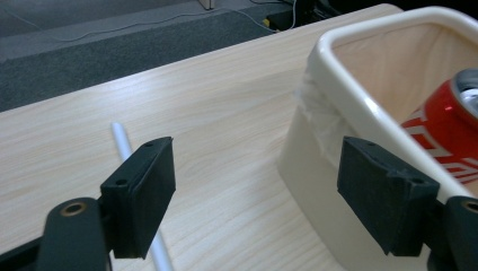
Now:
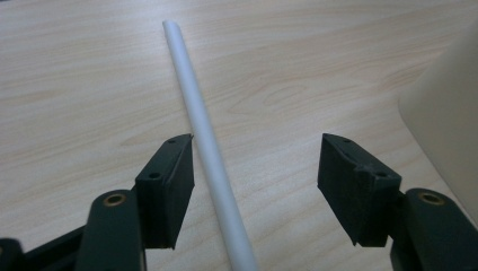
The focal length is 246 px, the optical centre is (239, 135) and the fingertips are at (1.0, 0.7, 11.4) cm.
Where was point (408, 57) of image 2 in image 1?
[285, 126]
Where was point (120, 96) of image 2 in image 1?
[81, 184]
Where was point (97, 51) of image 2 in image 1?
[62, 150]
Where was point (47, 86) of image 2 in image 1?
[25, 184]
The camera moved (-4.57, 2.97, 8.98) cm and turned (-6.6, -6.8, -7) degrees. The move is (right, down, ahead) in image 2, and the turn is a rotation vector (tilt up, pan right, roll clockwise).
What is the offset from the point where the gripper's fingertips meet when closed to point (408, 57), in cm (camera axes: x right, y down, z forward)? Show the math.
Same point in image 1: (285, 126)
Lens distortion: small
Corrected for the turn = (285, 126) rotated by (6.6, 6.8, 7) degrees = (319, 104)
Disparity in x = 319 - 408 = -89 px
Pixels from centre = 319 - 239 = 80 px
Depth = (focal length * move right - pixels from centre * move ahead) / disparity = (246 * (-4.57) - 80 * 8.98) / (-89) = (-1124.22 - 718.4) / (-89) = -1842.62 / (-89) = 20.7 cm
Right of the camera ~ 14.5 cm
Down from the camera ~ -6.7 cm
Offset = (right, down, depth) - fingertips = (14.5, -6.7, 20.7) - (1.0, 0.7, 11.4) = (13.5, -7.4, 9.3) cm
Is that point where the fingertips would close? no
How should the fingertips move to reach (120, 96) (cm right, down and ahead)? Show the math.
Same point in image 1: (81, 184)
Lens distortion: small
Corrected for the turn = (81, 184) rotated by (6.6, 6.8, 7) degrees = (118, 137)
Disparity in y = 137 - 96 = 41 px
Pixels from centre = 137 - 135 = 2 px
Depth = (focal length * move down - pixels from centre * move ahead) / disparity = (246 * 2.97 - 2 * 8.98) / 41 = (730.62 - 17.96) / 41 = 712.66 / 41 = 17.4 cm
Right of the camera = (x - centre x) * depth / focal length = (120 - 239) * 17.4 / 246 = -8.4 cm
Down from the camera = (y - centre y) * depth / focal length = (96 - 135) * 17.4 / 246 = -2.8 cm
Offset = (right, down, depth) - fingertips = (-8.4, -2.8, 17.4) - (1.0, 0.7, 11.4) = (-9.4, -3.5, 6.0) cm
Is that point where the fingertips would close? no
